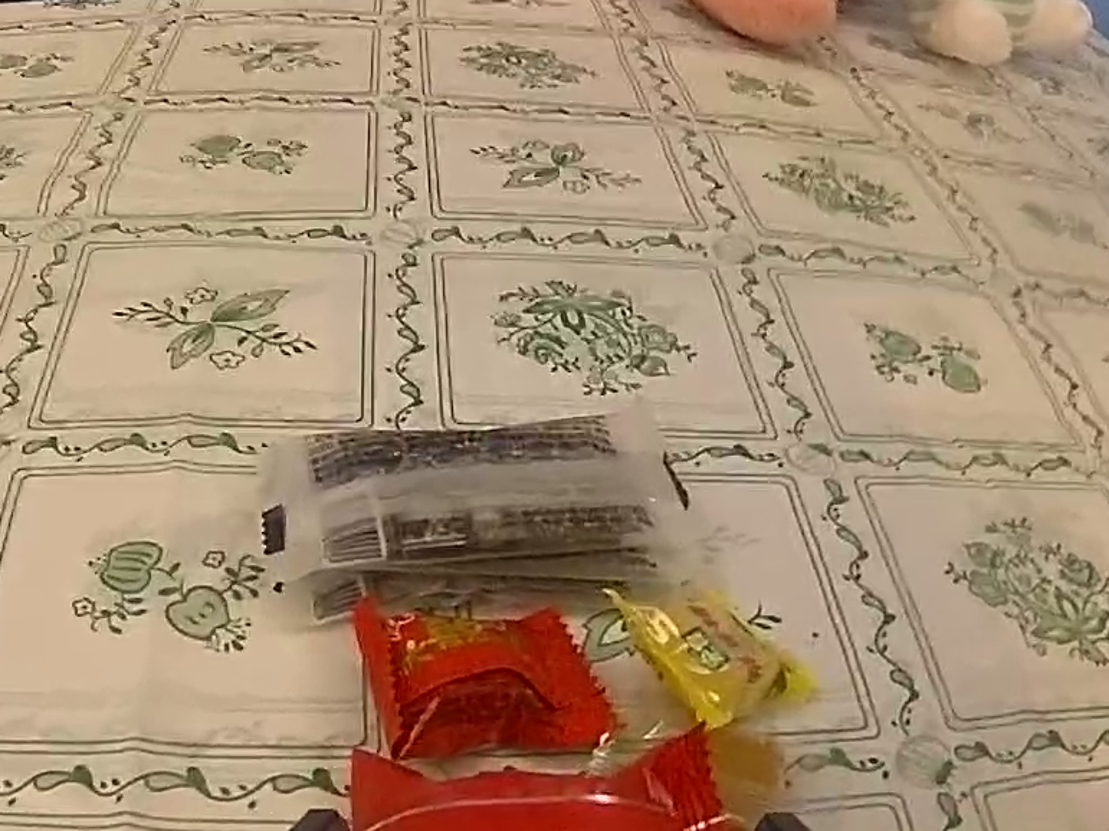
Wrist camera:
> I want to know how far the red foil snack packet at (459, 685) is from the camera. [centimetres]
Roughly 18.3 centimetres
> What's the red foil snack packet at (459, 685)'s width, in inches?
Roughly 0.9 inches
